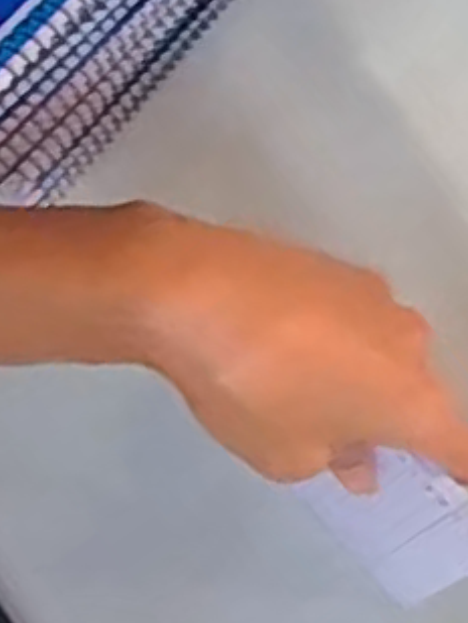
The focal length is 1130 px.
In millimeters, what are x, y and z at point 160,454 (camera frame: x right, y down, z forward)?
(-28, 54, 425)

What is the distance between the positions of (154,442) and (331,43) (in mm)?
193

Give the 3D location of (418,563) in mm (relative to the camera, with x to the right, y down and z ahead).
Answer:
(66, 91, 418)

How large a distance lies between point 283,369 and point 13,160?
142 mm

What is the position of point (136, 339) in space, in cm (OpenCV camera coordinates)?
(-2.7, 0.8, 30.9)

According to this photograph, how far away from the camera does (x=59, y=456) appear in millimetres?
421

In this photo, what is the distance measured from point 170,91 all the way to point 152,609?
0.21 metres

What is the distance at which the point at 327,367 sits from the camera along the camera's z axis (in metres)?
0.31

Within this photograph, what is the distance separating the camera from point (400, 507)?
1.374 ft

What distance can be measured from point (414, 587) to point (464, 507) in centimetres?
3.5

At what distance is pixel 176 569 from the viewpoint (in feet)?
1.37

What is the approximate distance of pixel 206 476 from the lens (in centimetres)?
42.4

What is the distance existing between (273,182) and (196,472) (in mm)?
130

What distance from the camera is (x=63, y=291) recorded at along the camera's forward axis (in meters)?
0.30

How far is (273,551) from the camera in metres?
0.42

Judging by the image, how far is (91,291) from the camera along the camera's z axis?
0.30 m

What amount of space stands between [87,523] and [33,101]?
0.15m

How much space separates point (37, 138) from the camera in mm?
402
